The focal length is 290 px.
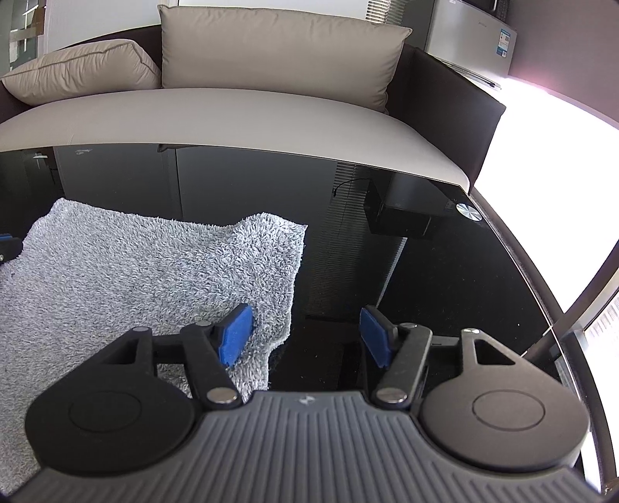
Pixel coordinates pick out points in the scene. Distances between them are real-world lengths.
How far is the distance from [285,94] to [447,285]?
39.98 inches

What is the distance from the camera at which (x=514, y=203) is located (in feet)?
3.56

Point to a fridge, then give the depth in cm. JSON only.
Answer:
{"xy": [471, 35], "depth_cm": 85.0}

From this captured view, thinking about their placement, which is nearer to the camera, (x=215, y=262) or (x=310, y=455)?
(x=310, y=455)

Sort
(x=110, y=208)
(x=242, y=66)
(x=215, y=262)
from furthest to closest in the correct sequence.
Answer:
(x=242, y=66) > (x=110, y=208) > (x=215, y=262)

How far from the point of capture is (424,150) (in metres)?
0.75

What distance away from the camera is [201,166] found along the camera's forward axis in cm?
32.8

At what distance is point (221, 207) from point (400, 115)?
0.98m

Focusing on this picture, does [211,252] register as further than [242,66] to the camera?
No

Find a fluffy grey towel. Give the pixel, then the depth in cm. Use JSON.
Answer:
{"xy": [135, 271], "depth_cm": 18.5}

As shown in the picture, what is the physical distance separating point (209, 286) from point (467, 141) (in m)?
0.71

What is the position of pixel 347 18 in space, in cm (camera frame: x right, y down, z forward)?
(15.3, -88.8, 85.1)

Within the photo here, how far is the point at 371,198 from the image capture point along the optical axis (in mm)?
324

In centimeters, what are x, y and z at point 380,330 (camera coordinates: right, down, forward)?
(2.7, 3.2, 10.4)

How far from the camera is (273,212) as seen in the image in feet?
0.91

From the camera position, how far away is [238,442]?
0.144 ft

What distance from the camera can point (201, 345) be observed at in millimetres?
80

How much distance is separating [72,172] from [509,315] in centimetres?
54.5

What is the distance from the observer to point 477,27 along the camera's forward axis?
81.7cm

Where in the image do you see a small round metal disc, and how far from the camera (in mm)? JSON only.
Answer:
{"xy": [468, 212], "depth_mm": 345}
